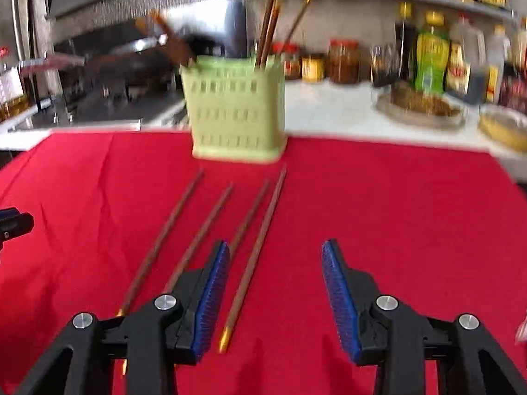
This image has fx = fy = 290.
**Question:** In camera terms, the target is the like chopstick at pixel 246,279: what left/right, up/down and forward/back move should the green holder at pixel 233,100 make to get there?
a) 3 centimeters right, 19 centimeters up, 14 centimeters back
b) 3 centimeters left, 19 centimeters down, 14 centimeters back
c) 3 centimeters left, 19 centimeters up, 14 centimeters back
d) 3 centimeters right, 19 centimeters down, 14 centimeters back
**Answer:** d)

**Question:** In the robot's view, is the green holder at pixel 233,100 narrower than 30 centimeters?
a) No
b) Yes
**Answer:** b)

